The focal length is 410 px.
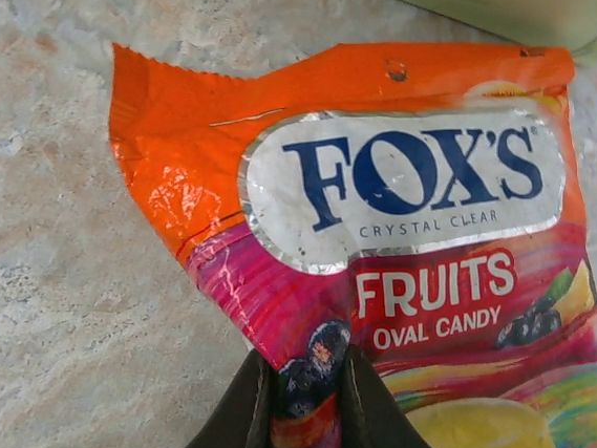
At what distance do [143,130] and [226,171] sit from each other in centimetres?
2.2

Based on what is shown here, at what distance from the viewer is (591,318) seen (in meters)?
0.110

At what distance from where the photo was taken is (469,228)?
9.6 cm

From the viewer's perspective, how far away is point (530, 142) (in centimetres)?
10.6

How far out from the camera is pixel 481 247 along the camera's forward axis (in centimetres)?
9.7

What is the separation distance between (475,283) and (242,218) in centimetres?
5.7

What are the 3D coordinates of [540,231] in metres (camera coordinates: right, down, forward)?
(0.061, 0.002, 0.103)

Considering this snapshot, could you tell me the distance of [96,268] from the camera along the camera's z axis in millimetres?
97

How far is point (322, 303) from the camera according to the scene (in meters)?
0.080

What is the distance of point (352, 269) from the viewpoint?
8.4cm

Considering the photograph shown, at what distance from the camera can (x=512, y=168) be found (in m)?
0.103

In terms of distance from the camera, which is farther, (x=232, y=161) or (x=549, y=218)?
(x=549, y=218)

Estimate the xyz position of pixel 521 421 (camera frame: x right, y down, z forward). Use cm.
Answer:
(5.5, 4.8, 10.1)

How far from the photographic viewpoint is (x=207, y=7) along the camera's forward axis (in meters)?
0.111

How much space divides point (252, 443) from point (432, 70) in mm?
95

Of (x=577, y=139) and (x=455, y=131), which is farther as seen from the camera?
(x=577, y=139)

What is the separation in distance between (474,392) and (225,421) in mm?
63

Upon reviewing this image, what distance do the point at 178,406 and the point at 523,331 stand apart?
8.7 centimetres

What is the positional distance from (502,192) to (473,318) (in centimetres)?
3.1

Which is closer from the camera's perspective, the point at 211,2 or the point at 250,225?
the point at 250,225

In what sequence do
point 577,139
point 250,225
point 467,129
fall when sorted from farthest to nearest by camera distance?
point 577,139, point 467,129, point 250,225

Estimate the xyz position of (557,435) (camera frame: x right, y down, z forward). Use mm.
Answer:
(66, 54, 105)

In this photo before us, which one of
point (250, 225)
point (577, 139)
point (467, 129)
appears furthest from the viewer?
point (577, 139)
